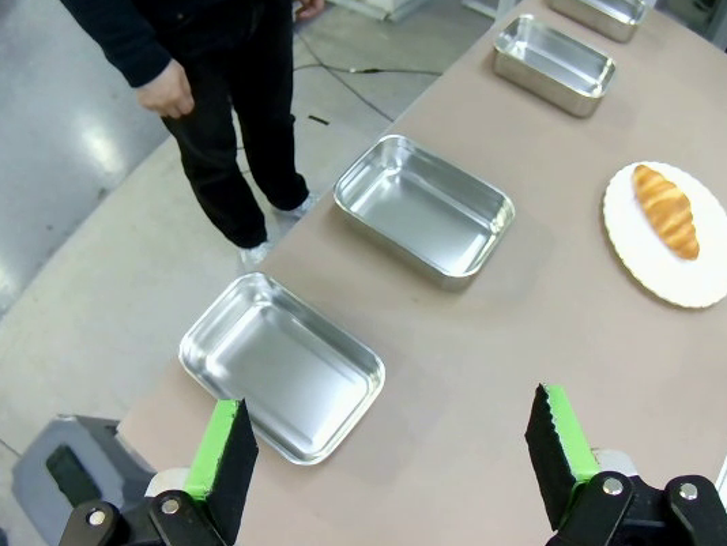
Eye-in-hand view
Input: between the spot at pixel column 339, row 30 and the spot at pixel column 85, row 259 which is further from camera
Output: spot at pixel column 339, row 30
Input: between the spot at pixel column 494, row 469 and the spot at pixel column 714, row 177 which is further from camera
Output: spot at pixel column 714, row 177
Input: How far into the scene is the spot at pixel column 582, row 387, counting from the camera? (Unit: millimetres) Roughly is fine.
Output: 500
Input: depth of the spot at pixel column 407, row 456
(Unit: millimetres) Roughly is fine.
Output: 473
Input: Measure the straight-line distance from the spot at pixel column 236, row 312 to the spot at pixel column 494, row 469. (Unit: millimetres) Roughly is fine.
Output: 315
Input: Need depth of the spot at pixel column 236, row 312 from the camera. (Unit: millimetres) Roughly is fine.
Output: 512
